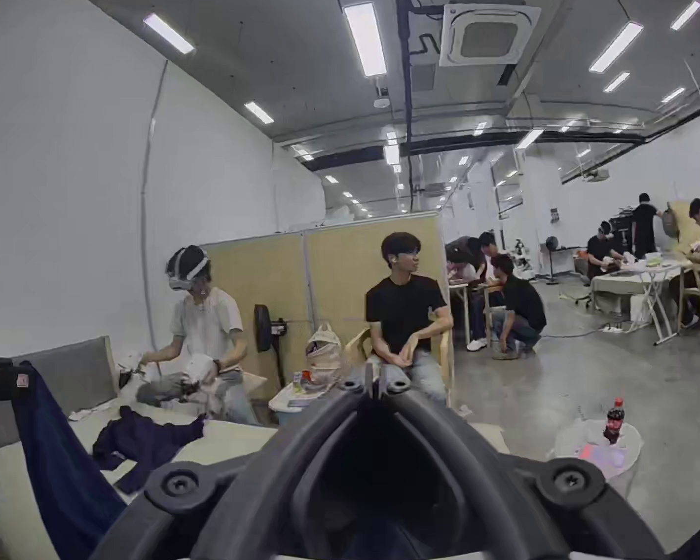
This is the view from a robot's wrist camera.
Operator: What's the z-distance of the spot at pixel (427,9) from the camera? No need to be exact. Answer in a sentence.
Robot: From the viewpoint of this photo, the spot at pixel (427,9) is 1.8 m away.
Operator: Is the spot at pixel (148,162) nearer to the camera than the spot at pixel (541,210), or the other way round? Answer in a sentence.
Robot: Of the spot at pixel (541,210) and the spot at pixel (148,162), the camera is closer to the spot at pixel (148,162).
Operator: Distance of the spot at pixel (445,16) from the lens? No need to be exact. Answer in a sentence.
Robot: The distance from the camera to the spot at pixel (445,16) comes out to 1.7 m.
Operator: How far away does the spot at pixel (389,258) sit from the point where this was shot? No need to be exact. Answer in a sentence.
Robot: The scene depth at the spot at pixel (389,258) is 1.6 m.
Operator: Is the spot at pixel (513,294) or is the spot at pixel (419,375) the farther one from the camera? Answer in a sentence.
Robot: Of the spot at pixel (513,294) and the spot at pixel (419,375), the one farther from the camera is the spot at pixel (513,294).
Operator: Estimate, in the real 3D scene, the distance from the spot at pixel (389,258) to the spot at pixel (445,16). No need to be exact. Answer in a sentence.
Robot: As the crow flies, the spot at pixel (389,258) to the spot at pixel (445,16) is 2.5 m.
